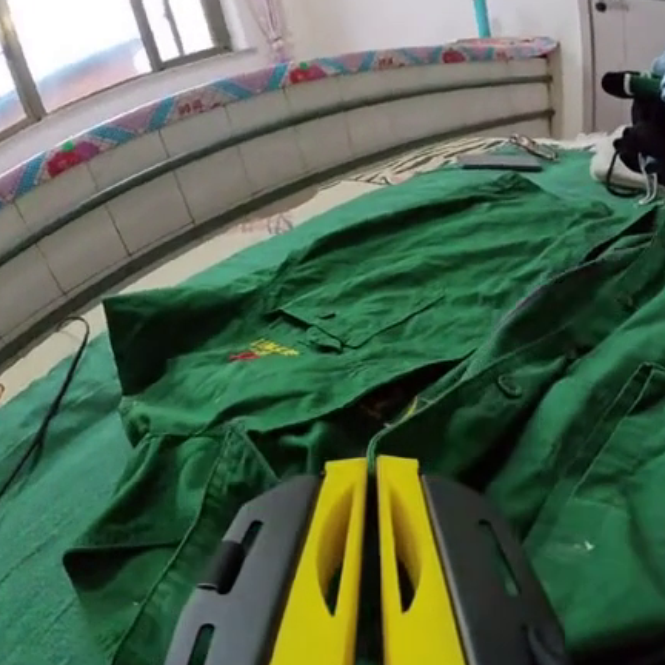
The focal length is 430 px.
Operator: Which is more close to camera, pixel [267, 653] or pixel [148, 257]?
Robot: pixel [267, 653]
Operator: How far does pixel [590, 599] lie from the point of view of this shot?
Robot: 12.4 cm
Operator: Looking at this photo, what's the depth of pixel [299, 170]?
Robot: 150.3 cm
Operator: Give me the range from the camera to pixel [611, 116].
Robot: 195.9 cm
Operator: Estimate the camera's range to pixel [316, 308].
Robot: 48.3 cm
